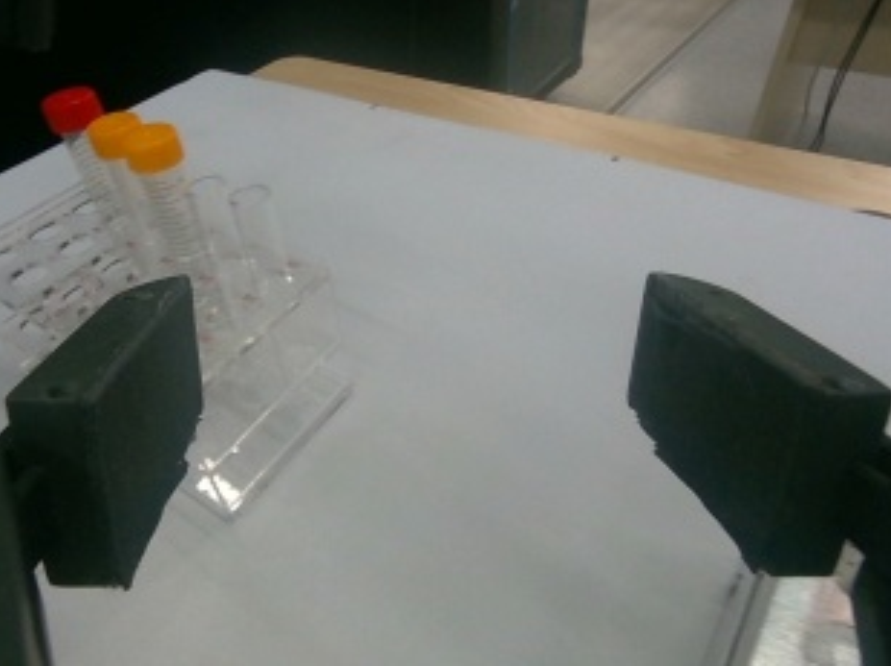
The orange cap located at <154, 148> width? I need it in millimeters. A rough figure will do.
around 20 mm
